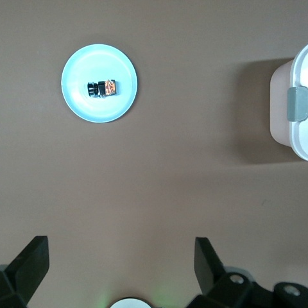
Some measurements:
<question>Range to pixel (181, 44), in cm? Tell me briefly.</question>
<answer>From the lens, pixel (181, 44) is about 60.9 cm away.</answer>
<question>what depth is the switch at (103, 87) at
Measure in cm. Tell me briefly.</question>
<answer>The switch at (103, 87) has a depth from the camera of 58.6 cm.</answer>
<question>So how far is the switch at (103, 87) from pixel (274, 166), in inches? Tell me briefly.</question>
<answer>Taking depth into account, the switch at (103, 87) and pixel (274, 166) are 19.0 in apart.</answer>
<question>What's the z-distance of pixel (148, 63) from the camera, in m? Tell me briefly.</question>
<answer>Pixel (148, 63) is at a depth of 0.612 m.</answer>
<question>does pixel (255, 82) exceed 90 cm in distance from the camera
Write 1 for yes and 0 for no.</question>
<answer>0</answer>
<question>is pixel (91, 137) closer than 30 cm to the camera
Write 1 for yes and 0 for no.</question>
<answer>0</answer>
